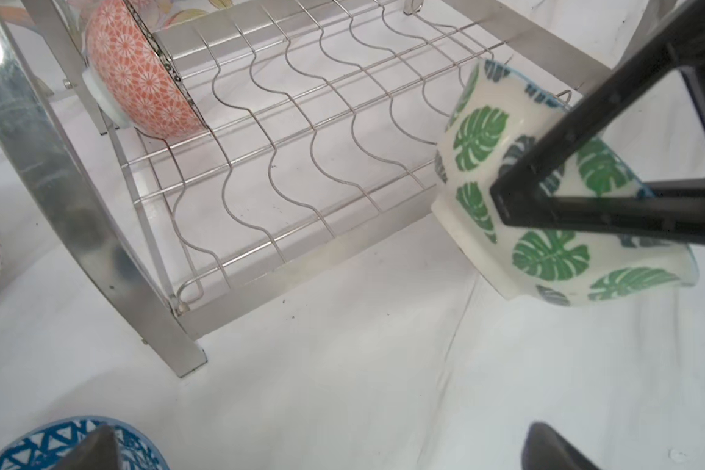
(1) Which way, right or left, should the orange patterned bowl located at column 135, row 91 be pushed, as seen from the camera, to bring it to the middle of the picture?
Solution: right
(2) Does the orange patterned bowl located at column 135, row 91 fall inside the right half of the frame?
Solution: no
